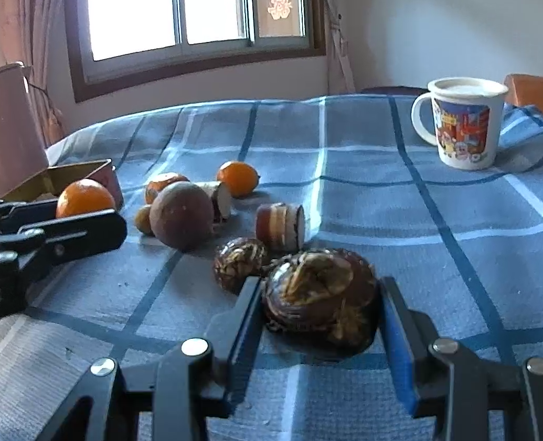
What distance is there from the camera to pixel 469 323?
0.469ft

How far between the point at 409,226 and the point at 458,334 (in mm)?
116

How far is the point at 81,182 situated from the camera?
14.9cm

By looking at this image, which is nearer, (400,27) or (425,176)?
(425,176)

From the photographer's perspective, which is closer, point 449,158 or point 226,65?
point 449,158

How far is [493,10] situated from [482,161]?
7.397ft

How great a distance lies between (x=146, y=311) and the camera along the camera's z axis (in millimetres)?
189

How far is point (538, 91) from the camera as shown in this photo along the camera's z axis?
872 millimetres

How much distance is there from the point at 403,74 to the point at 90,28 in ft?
7.33

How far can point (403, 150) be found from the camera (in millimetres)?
387

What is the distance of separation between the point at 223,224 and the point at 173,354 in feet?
0.66

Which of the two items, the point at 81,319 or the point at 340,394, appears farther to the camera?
the point at 81,319

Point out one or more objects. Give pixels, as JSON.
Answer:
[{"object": "dark brown water chestnut", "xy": [322, 298]}]

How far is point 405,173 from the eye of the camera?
0.33 metres

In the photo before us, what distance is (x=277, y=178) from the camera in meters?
0.35

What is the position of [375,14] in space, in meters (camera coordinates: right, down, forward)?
(0.796, -1.673, 2.118)

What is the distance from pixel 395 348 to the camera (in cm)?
8.2

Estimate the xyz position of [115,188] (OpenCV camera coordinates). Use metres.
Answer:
(-0.181, -0.034, 0.338)
